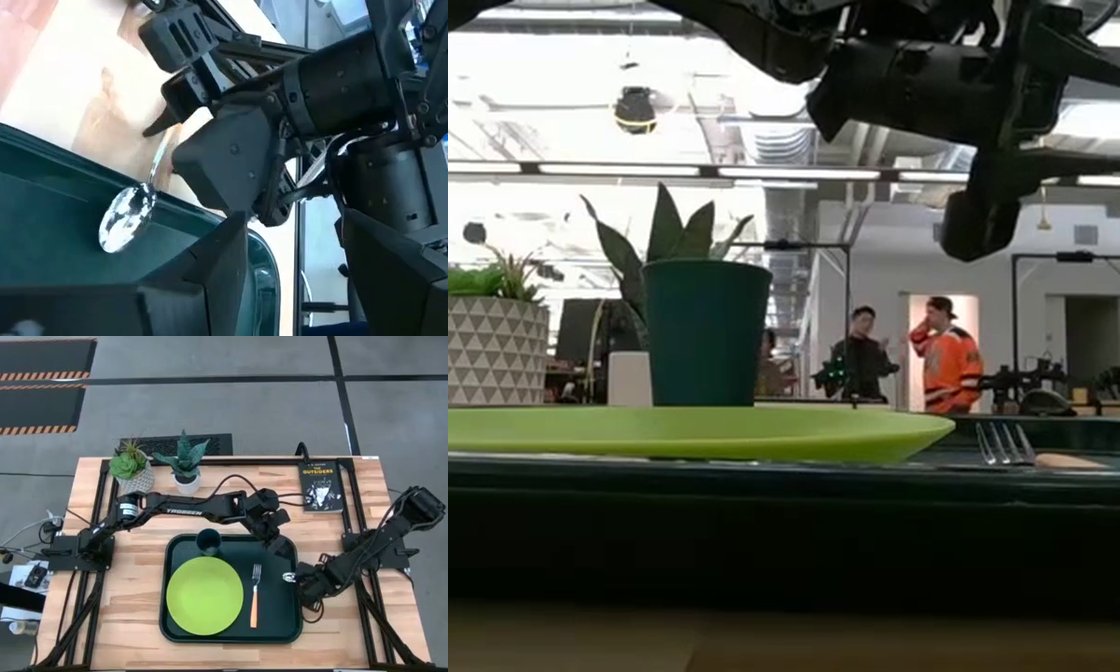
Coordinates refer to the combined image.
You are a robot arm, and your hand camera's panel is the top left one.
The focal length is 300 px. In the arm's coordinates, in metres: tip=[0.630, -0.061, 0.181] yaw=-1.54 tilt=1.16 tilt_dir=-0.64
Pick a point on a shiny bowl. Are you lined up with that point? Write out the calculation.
Shiny bowl: pixel (122, 217)
Spot straight below the gripper: (67, 265)
Error right in the image ≈ 0.018 m
Error up in the image ≈ 0.033 m
Image right, in the arm's axes = (cos(yaw), sin(yaw)) = (cos(-1.54), sin(-1.54)) = (0.031, -1.000)
Image up, in the arm's axes = (-sin(yaw), cos(yaw)) = (1.000, 0.031)
Move = error right * image right + error up * image up = 0.018 * (0.031, -1.000) + 0.033 * (1.000, 0.031) = (0.034, -0.017) m
Target = tip + move = (0.630, -0.061) + (0.034, -0.017) = (0.664, -0.078) m
Distance to move = sqrt(0.034^2 + (-0.017)^2) = 0.038 m
Lined up (within 0.02 m)? 0.038 >= 0.02, so no
